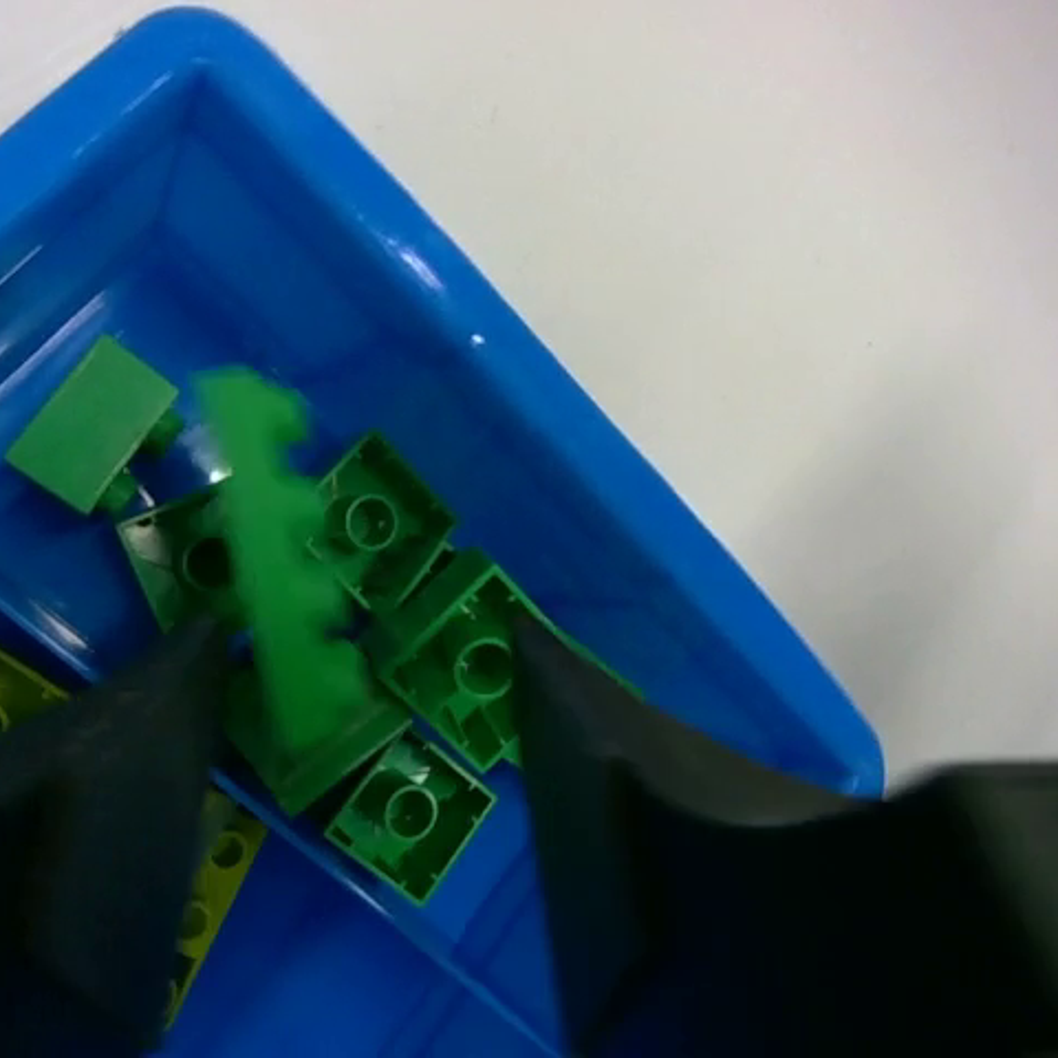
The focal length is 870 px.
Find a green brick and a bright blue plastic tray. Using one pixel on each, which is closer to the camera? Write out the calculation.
Green brick: pixel (417, 810), depth ~ 20.2 cm
Bright blue plastic tray: pixel (181, 208), depth ~ 17.4 cm
Comparison: 17.4 < 20.2
Closer: bright blue plastic tray
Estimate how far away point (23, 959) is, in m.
0.071
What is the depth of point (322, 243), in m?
0.149
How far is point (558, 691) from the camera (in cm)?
10.7
